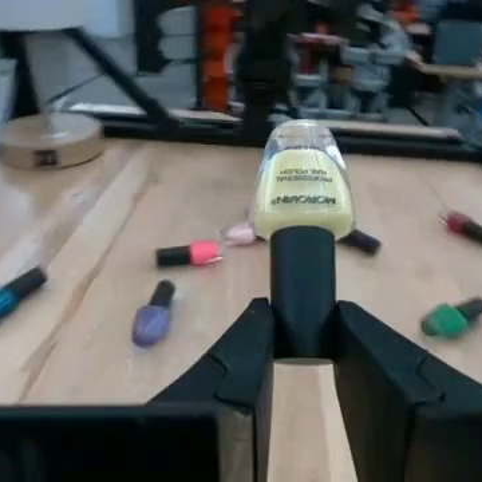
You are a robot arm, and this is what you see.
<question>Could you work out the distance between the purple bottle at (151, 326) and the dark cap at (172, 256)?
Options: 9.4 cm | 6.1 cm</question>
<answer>9.4 cm</answer>
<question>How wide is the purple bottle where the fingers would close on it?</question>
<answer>2.4 cm</answer>
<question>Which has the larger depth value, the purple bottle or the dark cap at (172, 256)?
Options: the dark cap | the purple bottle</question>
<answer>the dark cap</answer>
